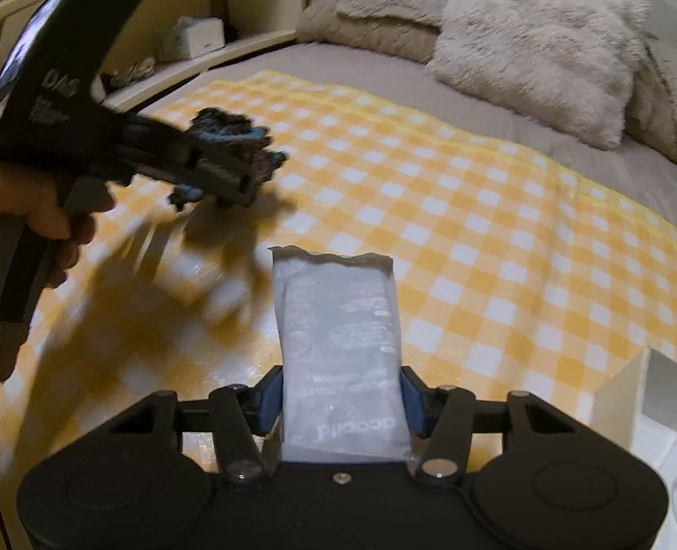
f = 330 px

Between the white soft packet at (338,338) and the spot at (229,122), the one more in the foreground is the white soft packet at (338,338).
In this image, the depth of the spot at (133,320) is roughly 0.18 meters.
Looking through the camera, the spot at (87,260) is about 0.21 meters away.
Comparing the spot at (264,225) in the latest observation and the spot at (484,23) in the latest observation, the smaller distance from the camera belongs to the spot at (264,225) in the latest observation.
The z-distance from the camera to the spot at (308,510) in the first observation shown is 0.04 meters.
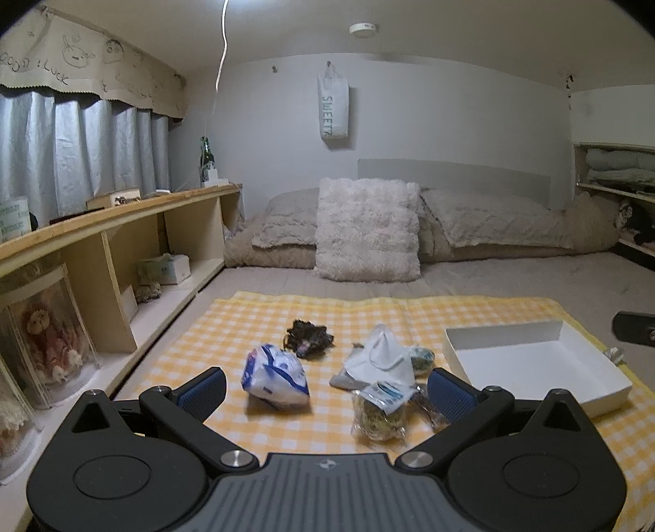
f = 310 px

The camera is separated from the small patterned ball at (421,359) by 0.51 meters.
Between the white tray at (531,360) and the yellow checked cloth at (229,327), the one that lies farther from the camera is the yellow checked cloth.
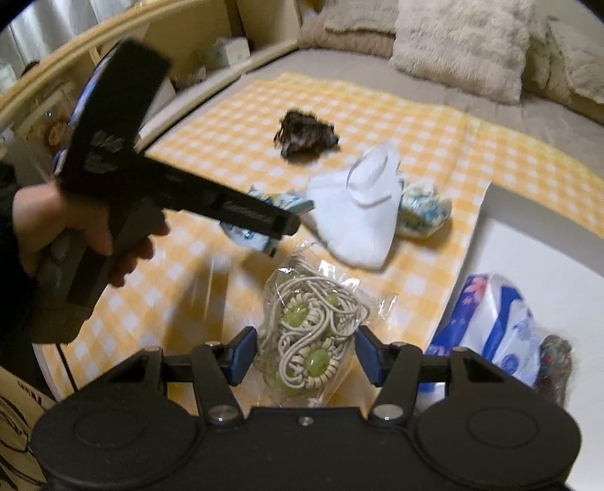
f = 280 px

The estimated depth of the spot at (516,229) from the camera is 0.27 meters.
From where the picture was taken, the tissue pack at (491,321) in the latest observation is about 0.17 meters away.
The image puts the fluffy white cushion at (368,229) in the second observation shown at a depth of 0.97 meters.
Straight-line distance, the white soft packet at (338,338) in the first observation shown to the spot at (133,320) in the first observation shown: 0.14 meters.
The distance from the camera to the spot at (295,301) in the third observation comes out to 0.15 meters.
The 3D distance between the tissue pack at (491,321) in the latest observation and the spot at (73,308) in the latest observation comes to 0.30 meters.
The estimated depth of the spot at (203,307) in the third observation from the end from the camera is 0.19 meters.
